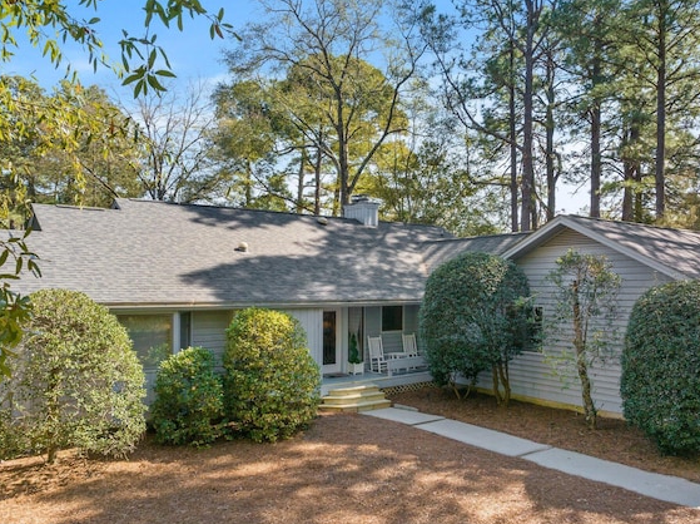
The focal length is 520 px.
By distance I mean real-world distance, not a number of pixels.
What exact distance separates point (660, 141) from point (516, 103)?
843 centimetres

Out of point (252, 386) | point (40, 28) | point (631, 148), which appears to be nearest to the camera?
point (40, 28)

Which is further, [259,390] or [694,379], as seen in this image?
[259,390]

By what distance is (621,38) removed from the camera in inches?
734

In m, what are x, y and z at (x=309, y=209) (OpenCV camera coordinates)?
(-2.35, -3.06, 30.82)

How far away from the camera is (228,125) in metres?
27.1

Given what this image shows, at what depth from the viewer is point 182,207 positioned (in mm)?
15154

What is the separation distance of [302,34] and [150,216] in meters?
15.3

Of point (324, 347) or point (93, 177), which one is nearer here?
point (324, 347)

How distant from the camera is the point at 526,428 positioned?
10420mm

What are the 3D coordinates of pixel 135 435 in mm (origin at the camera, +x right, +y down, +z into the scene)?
(-3408, 2759, 8422)

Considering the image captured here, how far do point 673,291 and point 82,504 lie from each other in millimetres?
9187

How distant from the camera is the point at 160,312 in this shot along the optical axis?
418 inches

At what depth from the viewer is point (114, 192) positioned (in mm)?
26631

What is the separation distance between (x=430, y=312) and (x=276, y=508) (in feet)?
21.0

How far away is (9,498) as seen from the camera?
7073mm

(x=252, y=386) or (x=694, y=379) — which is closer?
(x=694, y=379)

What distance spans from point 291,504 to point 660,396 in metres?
5.77

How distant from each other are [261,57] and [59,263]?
712 inches

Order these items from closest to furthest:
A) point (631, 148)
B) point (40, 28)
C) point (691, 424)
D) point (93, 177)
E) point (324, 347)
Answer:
point (40, 28), point (691, 424), point (324, 347), point (631, 148), point (93, 177)

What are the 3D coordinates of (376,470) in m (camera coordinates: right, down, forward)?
(0.39, 3.11, 7.84)

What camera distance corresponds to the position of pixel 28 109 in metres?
5.08

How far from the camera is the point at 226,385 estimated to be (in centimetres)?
954
